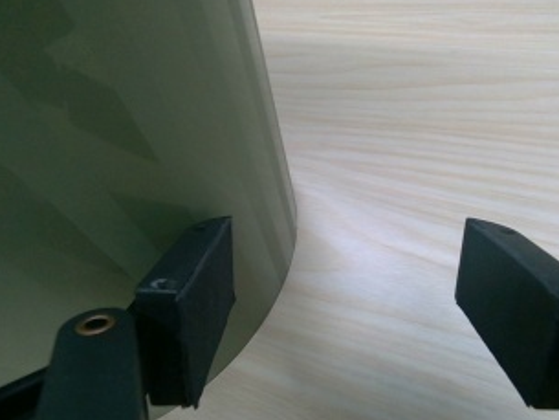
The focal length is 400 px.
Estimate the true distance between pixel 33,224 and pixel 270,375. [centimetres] Looks like 8.8 centimetres.
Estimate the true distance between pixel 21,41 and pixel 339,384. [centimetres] Looks like 12.2 centimetres.
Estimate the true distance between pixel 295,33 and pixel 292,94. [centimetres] Looks like 7.2 centimetres.
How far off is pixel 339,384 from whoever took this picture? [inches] It's about 5.1 inches away.
